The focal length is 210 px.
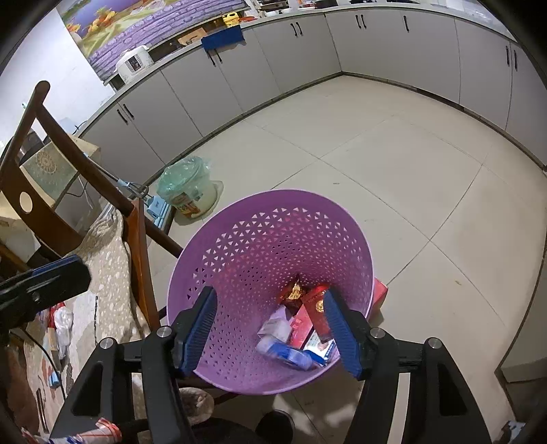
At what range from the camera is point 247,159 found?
1.109 metres

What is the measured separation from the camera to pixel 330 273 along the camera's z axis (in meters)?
0.319

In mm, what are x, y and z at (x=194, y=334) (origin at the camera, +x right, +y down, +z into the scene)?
(-32, 42, 78)

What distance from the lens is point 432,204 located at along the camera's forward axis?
0.580m

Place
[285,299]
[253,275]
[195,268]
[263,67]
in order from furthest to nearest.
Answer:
[263,67] > [285,299] > [253,275] > [195,268]

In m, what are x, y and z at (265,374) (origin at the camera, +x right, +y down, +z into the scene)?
(-0.005, 0.177, 0.227)

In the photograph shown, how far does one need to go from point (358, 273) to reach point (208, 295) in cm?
17.0

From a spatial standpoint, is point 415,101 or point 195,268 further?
point 415,101

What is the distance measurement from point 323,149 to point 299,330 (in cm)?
86.3

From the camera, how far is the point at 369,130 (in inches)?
36.10

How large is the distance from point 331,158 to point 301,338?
2.618 ft

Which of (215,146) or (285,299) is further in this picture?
(215,146)

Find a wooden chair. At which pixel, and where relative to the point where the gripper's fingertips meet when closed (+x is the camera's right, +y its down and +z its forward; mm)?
(137, 239), offset (-221, -31, 172)

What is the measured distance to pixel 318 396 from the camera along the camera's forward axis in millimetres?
413

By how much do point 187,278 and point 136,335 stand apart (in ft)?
0.310

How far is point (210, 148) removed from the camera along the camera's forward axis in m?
1.368

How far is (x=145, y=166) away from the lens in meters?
1.350

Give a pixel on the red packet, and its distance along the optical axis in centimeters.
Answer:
(308, 318), 35.7 centimeters

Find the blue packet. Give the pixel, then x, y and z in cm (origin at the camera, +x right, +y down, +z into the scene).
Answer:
(287, 354), at (2.9, 18.6, 29.4)

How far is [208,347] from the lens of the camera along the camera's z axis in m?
0.207
